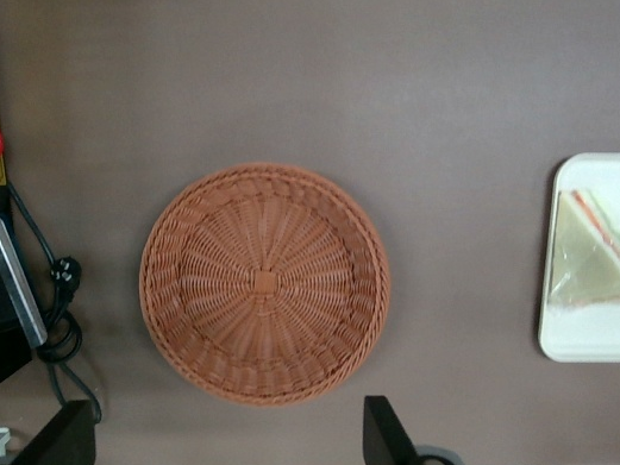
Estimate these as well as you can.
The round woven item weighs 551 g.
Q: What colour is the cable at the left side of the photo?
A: Black
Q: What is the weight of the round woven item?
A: 551 g
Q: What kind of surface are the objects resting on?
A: They are resting on a plain, flat grey-brown surface.
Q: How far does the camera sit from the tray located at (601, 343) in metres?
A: 0.616 m
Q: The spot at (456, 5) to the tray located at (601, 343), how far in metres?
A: 0.467 m
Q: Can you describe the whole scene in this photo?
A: A round woven basket sits near the middle of a plain grey-brown surface, seen from above. On the right is part of a white tray holding a clear-wrapped item that looks like a sandwich, and on the left are a coiled black cable and part of a dark object with a silver strip. Dark gripper fingers show at the bottom edge.
